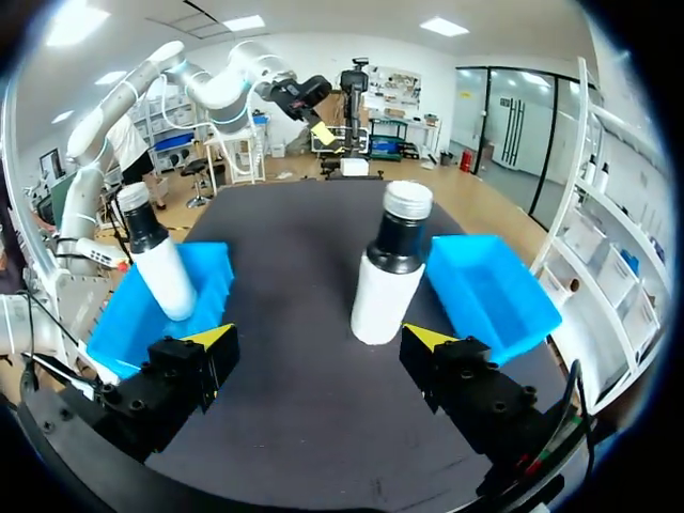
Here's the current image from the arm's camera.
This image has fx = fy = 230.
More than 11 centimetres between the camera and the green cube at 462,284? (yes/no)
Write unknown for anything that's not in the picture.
unknown
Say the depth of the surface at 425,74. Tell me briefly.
Around 327 centimetres.
